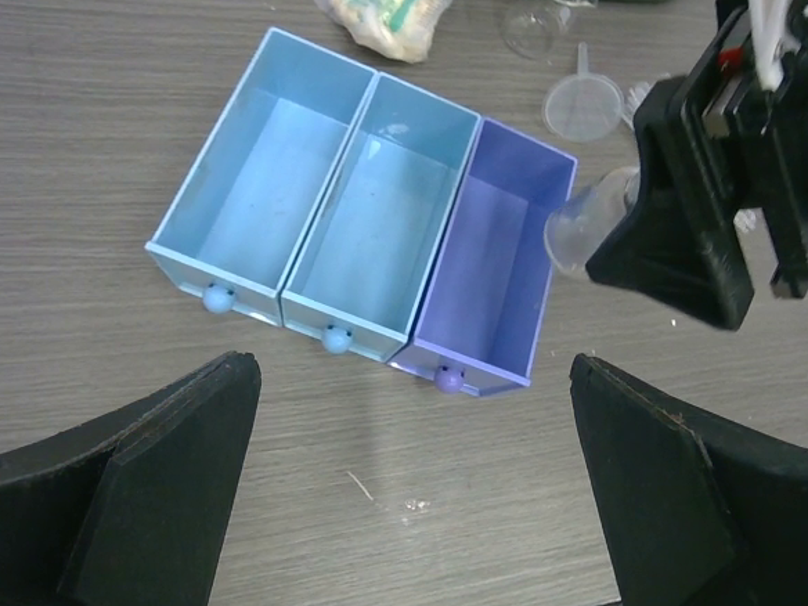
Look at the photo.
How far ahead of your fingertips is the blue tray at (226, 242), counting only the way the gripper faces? 18.6 cm
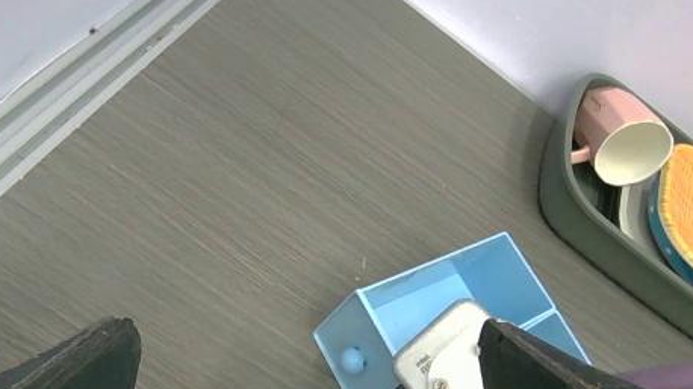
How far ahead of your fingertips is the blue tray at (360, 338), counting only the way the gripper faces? 13.7 cm
